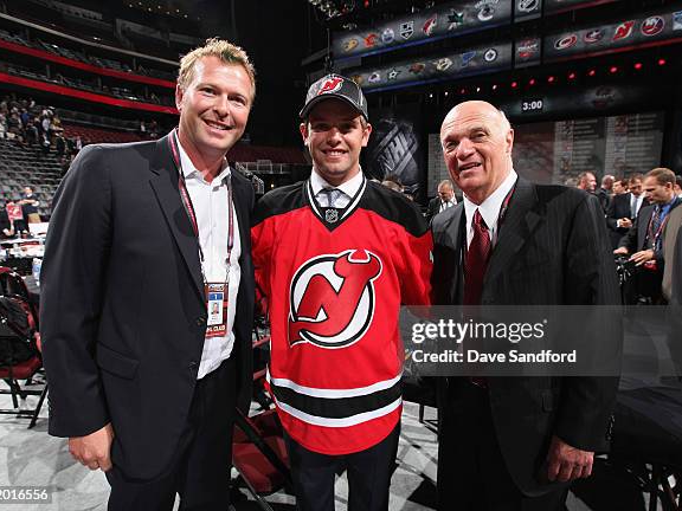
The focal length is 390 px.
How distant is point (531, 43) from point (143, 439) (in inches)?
549

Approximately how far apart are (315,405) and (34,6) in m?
30.0

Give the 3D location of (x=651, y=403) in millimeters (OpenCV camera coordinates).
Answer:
(1448, 693, 1831)

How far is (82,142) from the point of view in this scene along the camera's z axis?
19.1 metres

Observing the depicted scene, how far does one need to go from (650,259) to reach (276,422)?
465cm

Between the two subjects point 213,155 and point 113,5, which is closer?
point 213,155

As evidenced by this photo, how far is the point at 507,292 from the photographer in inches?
52.4

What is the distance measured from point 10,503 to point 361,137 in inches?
113

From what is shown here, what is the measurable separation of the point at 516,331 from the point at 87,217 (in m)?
1.45

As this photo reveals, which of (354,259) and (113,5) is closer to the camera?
(354,259)

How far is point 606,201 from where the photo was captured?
23.9 feet

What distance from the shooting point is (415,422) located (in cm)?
312

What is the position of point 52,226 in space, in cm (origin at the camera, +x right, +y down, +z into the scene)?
(-89, -9, 117)

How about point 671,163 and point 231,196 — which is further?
point 671,163

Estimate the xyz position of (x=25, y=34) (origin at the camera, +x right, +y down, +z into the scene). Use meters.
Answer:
(-16.90, -11.81, 20.25)

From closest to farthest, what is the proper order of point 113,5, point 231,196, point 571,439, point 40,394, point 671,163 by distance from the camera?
point 571,439
point 231,196
point 40,394
point 671,163
point 113,5

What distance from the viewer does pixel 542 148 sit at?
39.1ft

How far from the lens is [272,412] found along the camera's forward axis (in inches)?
95.9

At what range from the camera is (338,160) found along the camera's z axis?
1.42 metres

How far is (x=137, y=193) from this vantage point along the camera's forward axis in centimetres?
123

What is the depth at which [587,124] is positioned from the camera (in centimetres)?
1111

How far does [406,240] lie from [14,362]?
10.7 ft

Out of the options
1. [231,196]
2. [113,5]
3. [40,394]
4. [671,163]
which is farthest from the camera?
[113,5]
